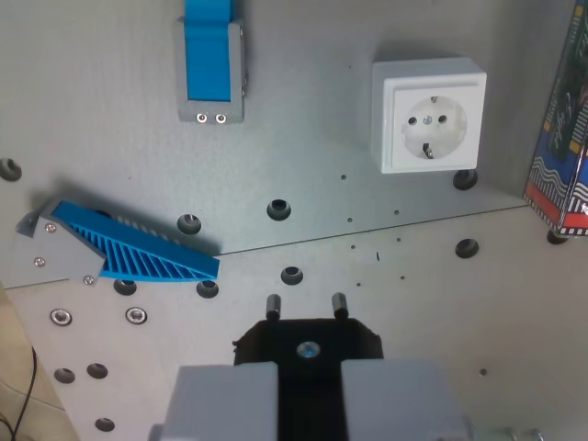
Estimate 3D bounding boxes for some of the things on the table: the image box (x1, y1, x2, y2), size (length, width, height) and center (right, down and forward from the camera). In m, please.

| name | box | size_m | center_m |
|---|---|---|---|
| white power socket | [371, 58, 487, 174] | [0.064, 0.062, 0.052] | [0.083, -0.071, 0.365] |

